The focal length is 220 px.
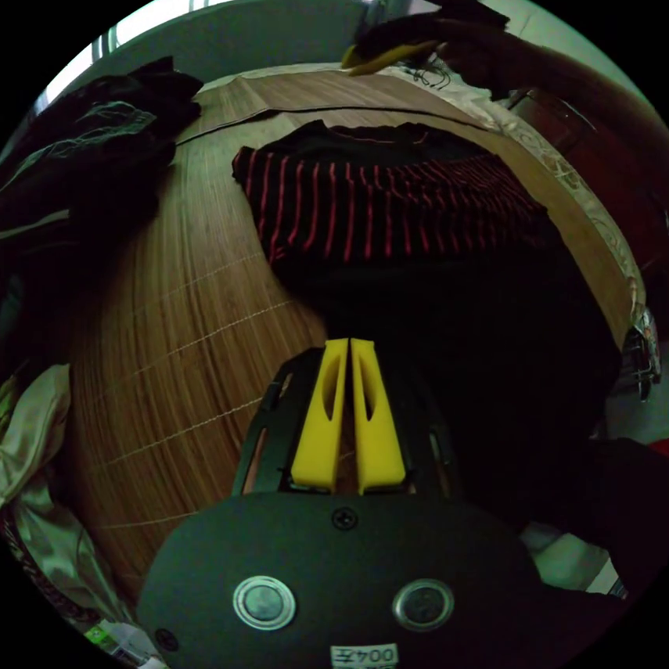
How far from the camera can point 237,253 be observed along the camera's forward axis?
0.214 m

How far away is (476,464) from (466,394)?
69 mm

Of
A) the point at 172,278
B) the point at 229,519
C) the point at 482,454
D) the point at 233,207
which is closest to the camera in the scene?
the point at 229,519

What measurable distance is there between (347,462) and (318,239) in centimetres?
20.6

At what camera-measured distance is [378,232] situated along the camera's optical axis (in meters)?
0.216

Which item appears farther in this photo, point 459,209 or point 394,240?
point 459,209

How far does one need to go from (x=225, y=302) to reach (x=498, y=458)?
0.307 m

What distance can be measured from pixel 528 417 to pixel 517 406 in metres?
0.024

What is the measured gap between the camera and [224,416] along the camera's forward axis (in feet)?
0.538

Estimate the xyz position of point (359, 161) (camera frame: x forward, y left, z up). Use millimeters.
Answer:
(265, -33, 253)

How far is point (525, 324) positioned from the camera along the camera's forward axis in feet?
0.683

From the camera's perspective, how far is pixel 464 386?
177 millimetres

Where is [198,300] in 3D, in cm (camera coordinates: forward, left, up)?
(19.5, 13.5, 3.5)

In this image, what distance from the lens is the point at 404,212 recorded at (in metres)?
0.232

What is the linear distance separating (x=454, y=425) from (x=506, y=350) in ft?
0.349

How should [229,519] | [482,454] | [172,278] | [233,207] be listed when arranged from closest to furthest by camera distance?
[229,519] → [482,454] → [172,278] → [233,207]

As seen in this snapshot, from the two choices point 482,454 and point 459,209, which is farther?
point 459,209

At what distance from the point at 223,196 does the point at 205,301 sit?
0.161 m

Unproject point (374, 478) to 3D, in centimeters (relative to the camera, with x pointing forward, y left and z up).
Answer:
(5.9, -1.2, -4.5)

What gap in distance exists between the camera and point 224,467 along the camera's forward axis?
0.150 m

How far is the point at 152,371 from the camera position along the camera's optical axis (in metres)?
0.170

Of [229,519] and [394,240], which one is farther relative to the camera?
[394,240]

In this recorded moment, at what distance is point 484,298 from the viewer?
0.698 ft
